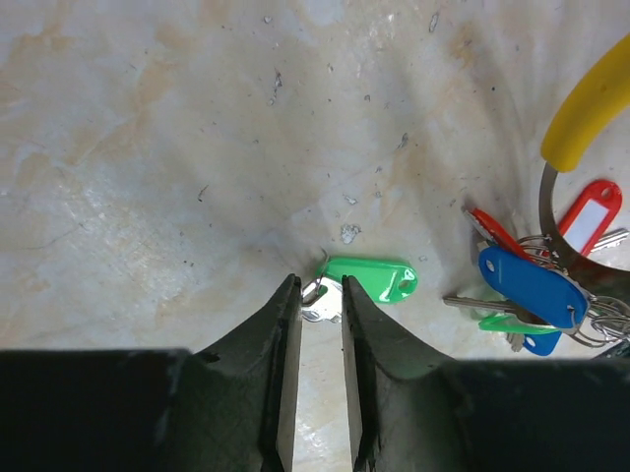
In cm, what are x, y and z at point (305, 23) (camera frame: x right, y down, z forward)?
(-0.5, -7.2, 12.8)

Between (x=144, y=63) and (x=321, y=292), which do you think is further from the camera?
(x=321, y=292)

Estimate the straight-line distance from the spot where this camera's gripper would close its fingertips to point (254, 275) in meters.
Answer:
0.031

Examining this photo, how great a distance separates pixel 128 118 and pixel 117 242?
0.046 m

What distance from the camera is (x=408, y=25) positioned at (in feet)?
0.444

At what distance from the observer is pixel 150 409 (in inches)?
1.24

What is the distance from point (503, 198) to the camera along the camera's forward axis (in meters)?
0.173

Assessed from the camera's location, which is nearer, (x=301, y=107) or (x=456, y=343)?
(x=301, y=107)

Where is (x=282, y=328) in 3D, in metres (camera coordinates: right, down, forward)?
(-0.009, 0.023, 0.094)

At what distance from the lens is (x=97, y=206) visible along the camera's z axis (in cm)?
13.7

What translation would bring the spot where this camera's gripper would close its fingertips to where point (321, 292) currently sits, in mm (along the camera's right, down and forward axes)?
(0, 5, 19)

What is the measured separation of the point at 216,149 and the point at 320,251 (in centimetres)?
5.9

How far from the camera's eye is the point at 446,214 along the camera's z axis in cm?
17.0

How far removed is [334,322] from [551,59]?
5.61 inches

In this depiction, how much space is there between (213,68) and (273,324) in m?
0.088

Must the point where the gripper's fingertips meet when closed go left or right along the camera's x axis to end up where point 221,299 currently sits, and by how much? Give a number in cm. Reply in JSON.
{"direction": "left", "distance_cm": 4.2}

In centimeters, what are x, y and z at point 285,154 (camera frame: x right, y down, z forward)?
(-1.3, -3.1, 14.4)

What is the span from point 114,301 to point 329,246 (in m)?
0.089

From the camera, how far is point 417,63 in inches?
5.57

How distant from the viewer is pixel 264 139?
140mm

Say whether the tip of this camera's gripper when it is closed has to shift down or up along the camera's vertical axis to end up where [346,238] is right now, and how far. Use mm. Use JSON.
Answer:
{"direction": "up", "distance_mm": 18}

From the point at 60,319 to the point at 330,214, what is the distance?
115 millimetres

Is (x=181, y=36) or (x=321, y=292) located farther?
(x=321, y=292)

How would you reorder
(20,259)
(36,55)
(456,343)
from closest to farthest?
(36,55)
(20,259)
(456,343)

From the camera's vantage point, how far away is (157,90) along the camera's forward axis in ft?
0.415

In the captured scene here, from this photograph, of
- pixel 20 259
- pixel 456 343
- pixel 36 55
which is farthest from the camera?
pixel 456 343

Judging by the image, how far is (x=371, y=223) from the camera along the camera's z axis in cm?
16.4
